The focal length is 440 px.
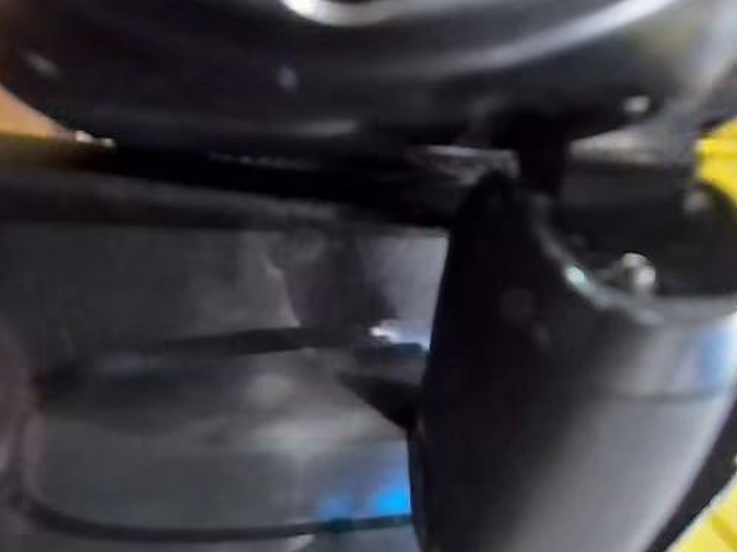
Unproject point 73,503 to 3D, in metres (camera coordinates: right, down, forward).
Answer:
(-0.052, 0.040, 0.076)

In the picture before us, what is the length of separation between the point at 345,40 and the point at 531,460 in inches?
1.83

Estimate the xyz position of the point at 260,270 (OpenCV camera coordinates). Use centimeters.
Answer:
(-1.7, -0.1, 6.9)

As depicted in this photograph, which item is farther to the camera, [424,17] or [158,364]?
[158,364]

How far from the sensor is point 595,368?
4.4 centimetres

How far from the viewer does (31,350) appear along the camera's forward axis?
0.220 feet

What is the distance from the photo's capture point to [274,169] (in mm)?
65

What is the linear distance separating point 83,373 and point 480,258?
64mm

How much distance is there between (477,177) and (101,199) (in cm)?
5.3

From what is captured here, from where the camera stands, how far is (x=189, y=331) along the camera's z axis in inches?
2.76

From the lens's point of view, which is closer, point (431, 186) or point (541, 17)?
point (541, 17)

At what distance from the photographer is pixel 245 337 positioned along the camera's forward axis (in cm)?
7.2

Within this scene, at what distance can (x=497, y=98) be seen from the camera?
42 mm

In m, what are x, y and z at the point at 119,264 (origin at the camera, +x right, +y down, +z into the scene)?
(-0.037, -0.002, 0.064)

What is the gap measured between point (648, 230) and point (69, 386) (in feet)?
0.28

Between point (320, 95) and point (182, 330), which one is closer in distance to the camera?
point (320, 95)

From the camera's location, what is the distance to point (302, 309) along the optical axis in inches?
2.85

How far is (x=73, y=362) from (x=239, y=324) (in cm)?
2.7

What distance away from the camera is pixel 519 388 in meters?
0.05

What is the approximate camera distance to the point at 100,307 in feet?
0.22

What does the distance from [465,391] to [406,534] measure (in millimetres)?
55
